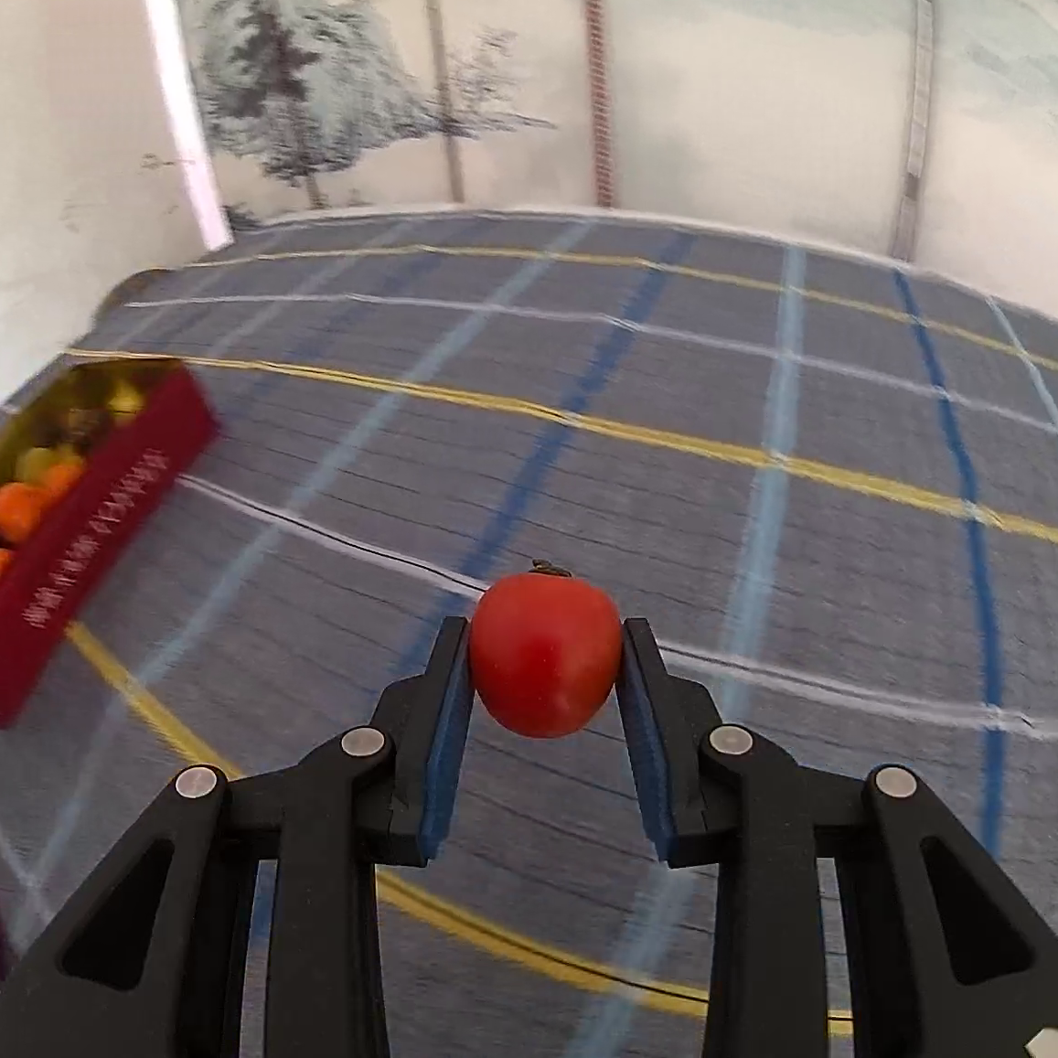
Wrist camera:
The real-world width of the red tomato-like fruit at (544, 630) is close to 1.2 in.
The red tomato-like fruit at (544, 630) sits 4.1 in from the camera.
